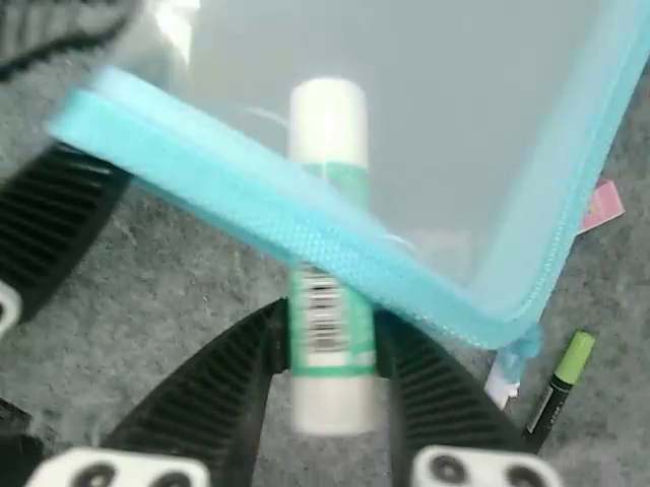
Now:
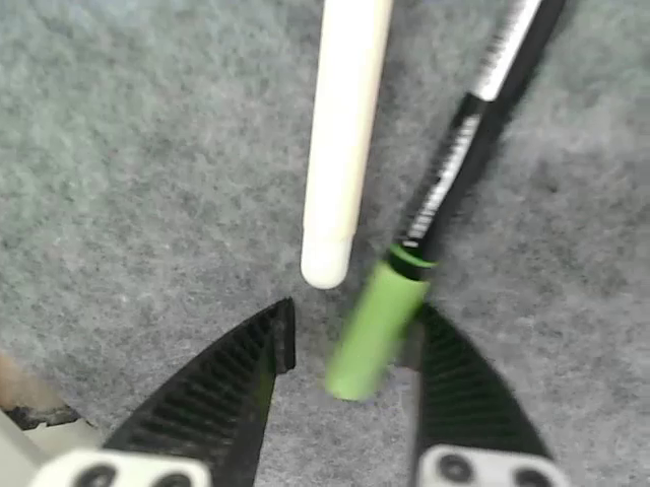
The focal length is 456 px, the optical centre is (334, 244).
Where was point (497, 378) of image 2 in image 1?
on the gripper
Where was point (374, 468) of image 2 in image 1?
out of view
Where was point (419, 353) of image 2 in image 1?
on the gripper
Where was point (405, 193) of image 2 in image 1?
hidden
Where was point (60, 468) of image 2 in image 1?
on the gripper
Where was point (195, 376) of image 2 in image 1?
on the gripper
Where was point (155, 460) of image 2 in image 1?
on the gripper
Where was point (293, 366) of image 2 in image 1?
on the gripper
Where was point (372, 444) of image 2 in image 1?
out of view
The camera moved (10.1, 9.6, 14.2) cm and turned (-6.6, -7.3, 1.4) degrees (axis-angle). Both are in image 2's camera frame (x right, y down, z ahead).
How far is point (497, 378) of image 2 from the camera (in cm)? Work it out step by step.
Match in image 1: it moves with the camera, so can't triangulate
Estimated depth ≈ 9.6 cm
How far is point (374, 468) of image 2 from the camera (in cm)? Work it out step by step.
Match in image 1: out of view, so can't triangulate
Estimated depth ≈ 15.0 cm
